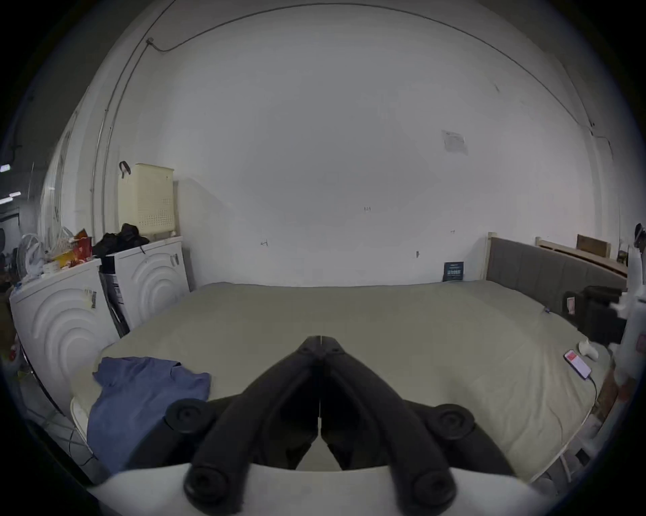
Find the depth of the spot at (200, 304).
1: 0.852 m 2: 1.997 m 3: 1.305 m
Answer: 1
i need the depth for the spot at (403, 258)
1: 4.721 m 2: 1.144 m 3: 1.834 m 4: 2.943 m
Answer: 2
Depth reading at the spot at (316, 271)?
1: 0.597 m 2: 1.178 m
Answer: 2
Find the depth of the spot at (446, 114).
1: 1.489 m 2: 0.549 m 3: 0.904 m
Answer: 3
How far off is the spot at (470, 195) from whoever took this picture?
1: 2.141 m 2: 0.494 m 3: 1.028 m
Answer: 3
